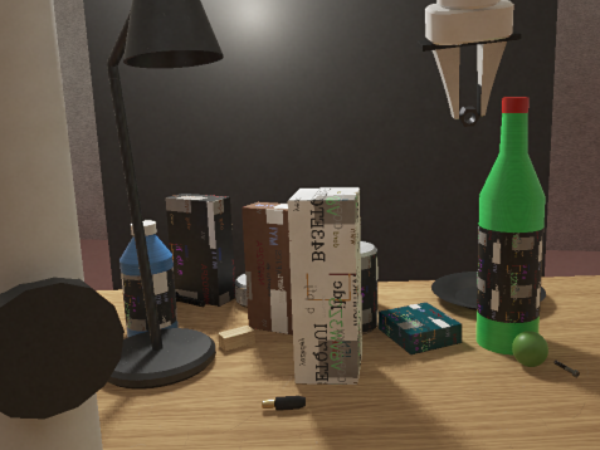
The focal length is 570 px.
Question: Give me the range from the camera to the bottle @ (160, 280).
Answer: 75.7 centimetres

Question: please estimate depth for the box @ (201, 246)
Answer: 86.7 centimetres

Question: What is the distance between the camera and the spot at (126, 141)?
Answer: 67.7 centimetres

